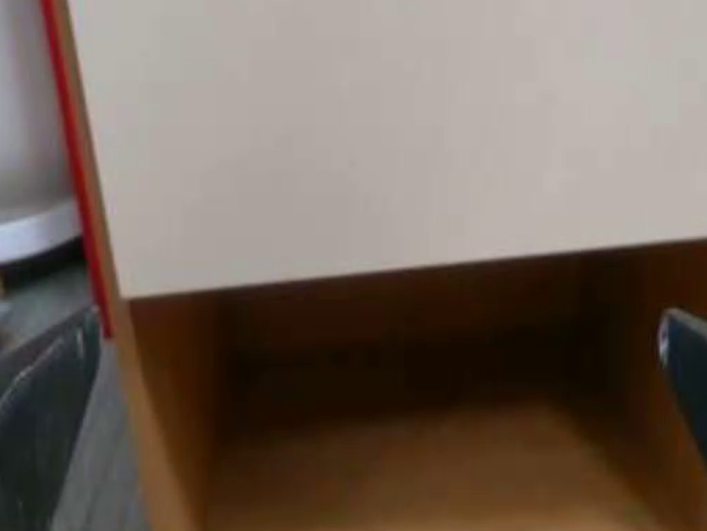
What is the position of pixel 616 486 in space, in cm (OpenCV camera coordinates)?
(20.8, 13.2, 54.7)

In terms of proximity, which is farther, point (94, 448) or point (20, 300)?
point (20, 300)

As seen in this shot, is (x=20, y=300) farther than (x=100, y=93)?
Yes

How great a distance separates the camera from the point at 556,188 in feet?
1.125

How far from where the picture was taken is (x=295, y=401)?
2.160 ft

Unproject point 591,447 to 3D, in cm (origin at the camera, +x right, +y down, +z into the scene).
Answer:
(20.1, 11.6, 58.3)

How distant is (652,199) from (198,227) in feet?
0.743

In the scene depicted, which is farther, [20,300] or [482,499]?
[20,300]

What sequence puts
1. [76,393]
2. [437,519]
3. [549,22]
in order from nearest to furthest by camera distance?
[76,393] < [549,22] < [437,519]

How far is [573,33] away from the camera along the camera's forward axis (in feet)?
1.043

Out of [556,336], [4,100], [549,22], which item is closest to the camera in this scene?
[549,22]

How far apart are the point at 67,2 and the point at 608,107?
252 millimetres

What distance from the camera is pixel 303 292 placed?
0.713 meters

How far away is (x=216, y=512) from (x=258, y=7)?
1.132 feet

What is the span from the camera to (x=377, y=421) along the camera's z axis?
629 mm

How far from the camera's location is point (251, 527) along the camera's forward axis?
1.754 feet

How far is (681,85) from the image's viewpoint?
0.329 metres

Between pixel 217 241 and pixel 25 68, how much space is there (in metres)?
0.729

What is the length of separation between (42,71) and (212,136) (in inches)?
29.18

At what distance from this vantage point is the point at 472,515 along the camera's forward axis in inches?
20.94

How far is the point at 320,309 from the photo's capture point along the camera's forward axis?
72.0 centimetres

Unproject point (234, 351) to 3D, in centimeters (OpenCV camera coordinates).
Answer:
(-12.6, 6.9, 71.4)

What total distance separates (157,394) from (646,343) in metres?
0.393
